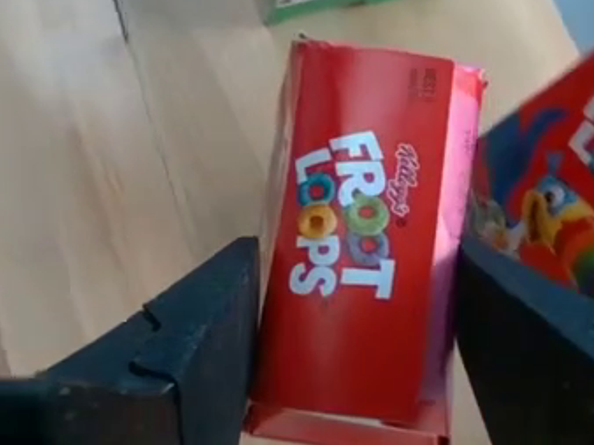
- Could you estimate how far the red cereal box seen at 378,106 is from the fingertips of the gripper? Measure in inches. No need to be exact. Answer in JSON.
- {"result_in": 1}
